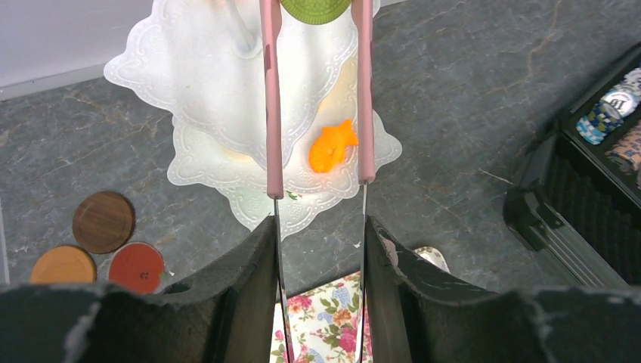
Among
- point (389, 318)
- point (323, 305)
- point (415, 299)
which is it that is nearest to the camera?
point (415, 299)

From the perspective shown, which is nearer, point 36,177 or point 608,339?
point 608,339

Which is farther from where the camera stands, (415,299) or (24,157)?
(24,157)

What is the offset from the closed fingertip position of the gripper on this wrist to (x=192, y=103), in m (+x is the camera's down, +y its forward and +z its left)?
(-0.073, 0.076, 0.090)

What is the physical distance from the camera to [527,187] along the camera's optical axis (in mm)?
310

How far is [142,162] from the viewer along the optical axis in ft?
1.603

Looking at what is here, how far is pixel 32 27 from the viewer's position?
42.9 cm

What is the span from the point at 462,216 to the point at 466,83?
202mm

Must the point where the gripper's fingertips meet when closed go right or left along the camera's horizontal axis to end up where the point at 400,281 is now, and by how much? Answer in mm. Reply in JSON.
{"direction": "right", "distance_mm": 20}

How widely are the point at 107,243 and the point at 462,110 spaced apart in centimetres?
55.6

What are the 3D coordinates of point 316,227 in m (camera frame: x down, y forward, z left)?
(0.064, 0.469, 0.013)

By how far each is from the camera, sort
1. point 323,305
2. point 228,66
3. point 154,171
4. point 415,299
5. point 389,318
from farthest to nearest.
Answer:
point 154,171 → point 323,305 → point 228,66 → point 389,318 → point 415,299

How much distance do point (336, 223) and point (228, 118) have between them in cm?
27.9

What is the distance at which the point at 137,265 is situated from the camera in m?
0.466

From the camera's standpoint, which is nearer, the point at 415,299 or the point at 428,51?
the point at 415,299

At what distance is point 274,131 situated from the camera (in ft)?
0.452

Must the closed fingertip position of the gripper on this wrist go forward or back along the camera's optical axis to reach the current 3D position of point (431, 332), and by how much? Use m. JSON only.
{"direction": "back", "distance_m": 0.091}

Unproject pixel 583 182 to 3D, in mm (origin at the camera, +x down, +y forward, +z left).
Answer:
(0, 414, -330)

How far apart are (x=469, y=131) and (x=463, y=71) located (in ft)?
0.311

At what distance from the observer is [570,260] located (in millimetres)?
287

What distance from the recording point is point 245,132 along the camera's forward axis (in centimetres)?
22.0

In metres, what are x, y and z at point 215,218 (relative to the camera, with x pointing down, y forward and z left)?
(0.053, 0.474, 0.159)

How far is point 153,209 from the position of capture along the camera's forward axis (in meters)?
0.478

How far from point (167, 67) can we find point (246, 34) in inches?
2.38

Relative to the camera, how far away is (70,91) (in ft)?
1.666

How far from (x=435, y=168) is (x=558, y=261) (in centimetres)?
21.2

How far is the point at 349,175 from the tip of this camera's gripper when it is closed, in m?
0.194
